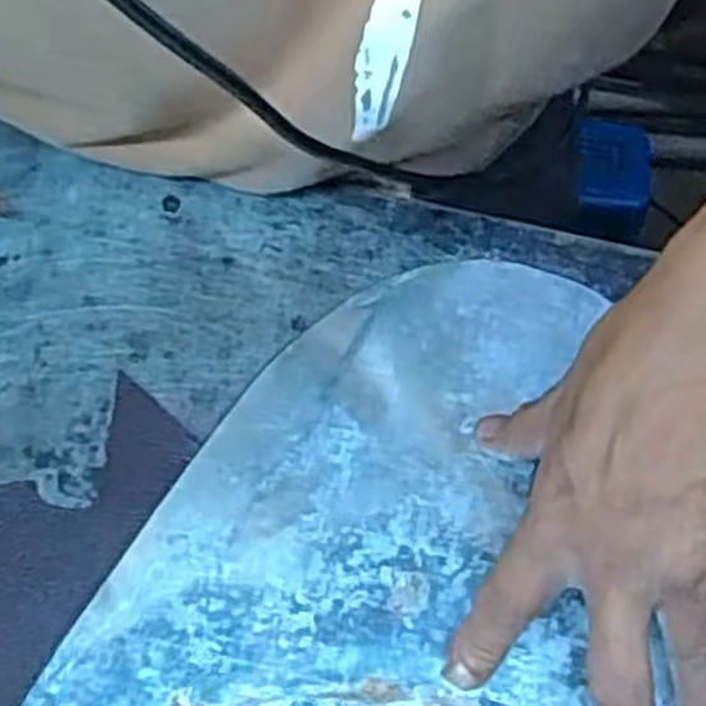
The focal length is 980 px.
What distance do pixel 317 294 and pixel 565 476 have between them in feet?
0.508

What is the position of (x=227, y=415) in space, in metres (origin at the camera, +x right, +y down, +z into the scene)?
(-0.048, 0.025, 0.387)

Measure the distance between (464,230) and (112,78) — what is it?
15.9 cm

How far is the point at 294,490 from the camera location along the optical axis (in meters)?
0.372

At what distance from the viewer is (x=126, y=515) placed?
369 millimetres

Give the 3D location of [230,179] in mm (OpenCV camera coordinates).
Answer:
(-48, -68, 405)

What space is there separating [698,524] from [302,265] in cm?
20.5

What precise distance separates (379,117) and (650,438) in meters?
0.147

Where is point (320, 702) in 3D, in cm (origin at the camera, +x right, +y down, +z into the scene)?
(-1.1, 12.4, 33.7)

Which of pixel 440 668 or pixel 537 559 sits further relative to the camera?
pixel 440 668

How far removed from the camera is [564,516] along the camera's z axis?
291 mm

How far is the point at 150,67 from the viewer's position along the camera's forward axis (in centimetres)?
30.9

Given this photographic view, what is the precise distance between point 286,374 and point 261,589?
8.8 centimetres

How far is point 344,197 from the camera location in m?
0.428

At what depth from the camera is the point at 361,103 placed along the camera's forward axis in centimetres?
33.3

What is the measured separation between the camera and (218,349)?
400 mm

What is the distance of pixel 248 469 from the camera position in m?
0.377

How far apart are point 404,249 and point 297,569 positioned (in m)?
0.143

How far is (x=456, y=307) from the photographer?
1.323ft
